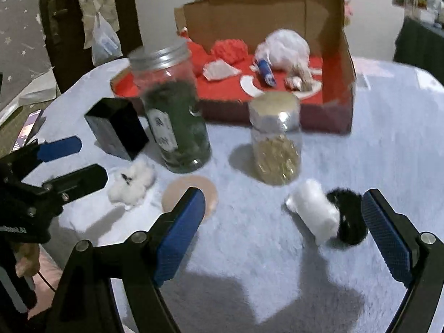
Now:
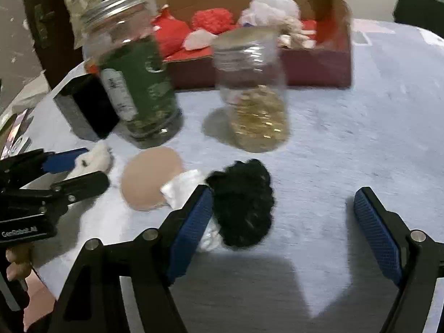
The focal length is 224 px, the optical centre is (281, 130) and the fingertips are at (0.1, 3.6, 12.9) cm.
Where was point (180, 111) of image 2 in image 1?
[209, 143]
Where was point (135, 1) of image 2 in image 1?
[182, 56]
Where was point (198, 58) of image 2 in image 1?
[227, 101]
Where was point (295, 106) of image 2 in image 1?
[305, 149]
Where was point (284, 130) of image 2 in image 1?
[296, 170]
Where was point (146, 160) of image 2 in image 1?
[185, 185]
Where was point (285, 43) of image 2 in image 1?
[297, 85]
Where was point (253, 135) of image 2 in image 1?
[273, 173]
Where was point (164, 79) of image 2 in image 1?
[200, 119]
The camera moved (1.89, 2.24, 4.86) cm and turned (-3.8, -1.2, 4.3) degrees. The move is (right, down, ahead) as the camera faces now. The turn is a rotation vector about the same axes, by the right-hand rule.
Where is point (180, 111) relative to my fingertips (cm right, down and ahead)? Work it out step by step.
Same point in image 1: (209, 143)
Lens distortion: too large to triangulate
Depth ≈ 18.7 cm
Right of the camera ≈ -9.1 cm
Down from the camera ≈ -1.7 cm
From the fingertips = (right, down, depth) − fingertips = (-9.1, -1.7, 18.7) − (0.1, 3.6, 12.9) = (-9.2, -5.3, 5.8) cm
Is that point where the fingertips would close? no
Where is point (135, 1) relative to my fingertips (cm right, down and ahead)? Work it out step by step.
Same point in image 1: (182, 56)
Lens distortion: too large to triangulate
Depth ≈ 11.1 cm
Right of the camera ≈ -10.1 cm
Down from the camera ≈ -9.0 cm
From the fingertips = (right, down, depth) − fingertips = (-10.1, -9.0, 11.1) − (0.1, 3.6, 12.9) = (-10.2, -12.6, -1.8) cm
Is that point where the fingertips would close? no
